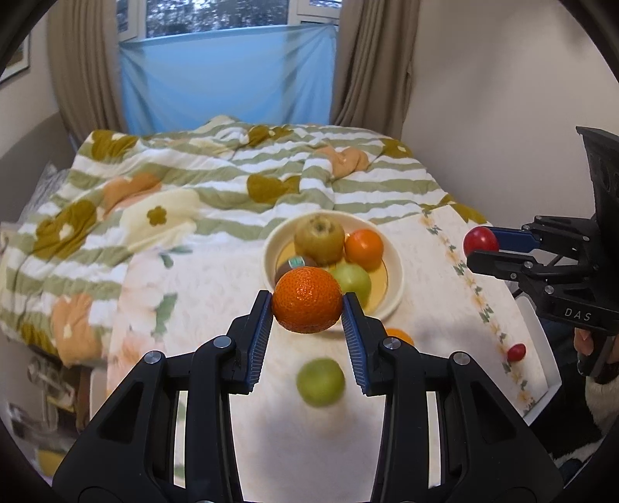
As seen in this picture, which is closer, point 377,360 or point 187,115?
point 377,360

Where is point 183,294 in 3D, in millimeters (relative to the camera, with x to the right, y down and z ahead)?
(-175, 81, 296)

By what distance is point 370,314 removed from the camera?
0.942 feet

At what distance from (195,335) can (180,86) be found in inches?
56.27

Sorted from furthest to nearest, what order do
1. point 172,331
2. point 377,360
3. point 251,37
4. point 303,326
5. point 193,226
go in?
1. point 251,37
2. point 193,226
3. point 172,331
4. point 303,326
5. point 377,360

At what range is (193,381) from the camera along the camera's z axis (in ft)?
0.184

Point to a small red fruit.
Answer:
[516, 352]

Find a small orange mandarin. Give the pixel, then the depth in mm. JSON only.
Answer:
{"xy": [308, 300], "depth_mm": 105}

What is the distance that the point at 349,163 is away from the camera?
35.80 inches

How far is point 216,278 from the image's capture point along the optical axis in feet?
1.051

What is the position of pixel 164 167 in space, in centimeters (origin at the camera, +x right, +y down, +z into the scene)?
(-52.5, -25.2, 73.1)

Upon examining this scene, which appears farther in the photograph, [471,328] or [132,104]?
[132,104]

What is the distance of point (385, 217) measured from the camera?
2.184 ft

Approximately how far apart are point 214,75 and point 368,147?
3.229ft

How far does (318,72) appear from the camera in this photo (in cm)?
122.1

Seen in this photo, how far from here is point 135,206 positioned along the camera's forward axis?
611 mm

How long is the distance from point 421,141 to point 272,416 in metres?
1.379

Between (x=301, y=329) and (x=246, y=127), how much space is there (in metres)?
1.189

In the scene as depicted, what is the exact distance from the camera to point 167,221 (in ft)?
2.042
